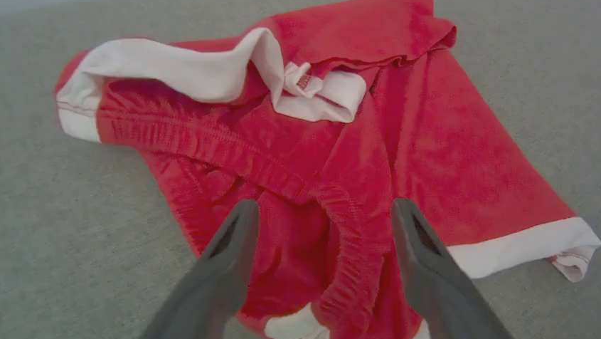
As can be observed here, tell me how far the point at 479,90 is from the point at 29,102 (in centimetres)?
29.8

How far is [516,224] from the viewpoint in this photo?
197mm

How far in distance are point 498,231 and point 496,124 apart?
7.9cm

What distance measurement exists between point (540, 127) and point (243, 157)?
21.7 centimetres

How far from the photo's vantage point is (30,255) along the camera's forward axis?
6.72 inches

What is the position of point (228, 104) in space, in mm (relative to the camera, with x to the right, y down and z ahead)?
(-39, -35, 192)

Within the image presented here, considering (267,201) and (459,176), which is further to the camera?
(459,176)

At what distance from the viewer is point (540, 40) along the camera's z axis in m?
0.300

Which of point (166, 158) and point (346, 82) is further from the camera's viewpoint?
point (346, 82)

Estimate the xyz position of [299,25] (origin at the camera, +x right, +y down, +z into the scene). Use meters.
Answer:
(-0.001, -0.094, 0.229)

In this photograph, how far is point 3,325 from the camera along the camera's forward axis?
15.6 centimetres

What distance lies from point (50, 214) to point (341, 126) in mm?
155

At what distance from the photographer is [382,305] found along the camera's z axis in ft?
0.520

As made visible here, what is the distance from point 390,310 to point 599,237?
161mm

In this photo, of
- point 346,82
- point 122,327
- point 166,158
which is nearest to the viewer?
point 122,327

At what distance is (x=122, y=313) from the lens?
0.528 feet

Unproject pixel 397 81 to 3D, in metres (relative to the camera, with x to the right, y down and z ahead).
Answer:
(0.065, -0.060, 0.230)

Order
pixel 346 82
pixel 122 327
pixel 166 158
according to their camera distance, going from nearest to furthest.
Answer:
1. pixel 122 327
2. pixel 166 158
3. pixel 346 82

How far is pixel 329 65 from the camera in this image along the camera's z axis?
0.689ft

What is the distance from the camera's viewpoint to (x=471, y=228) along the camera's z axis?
19.4 centimetres

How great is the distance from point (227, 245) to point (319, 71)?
0.146 metres

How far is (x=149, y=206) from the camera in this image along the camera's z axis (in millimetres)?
186

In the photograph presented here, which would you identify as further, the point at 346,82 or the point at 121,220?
the point at 346,82
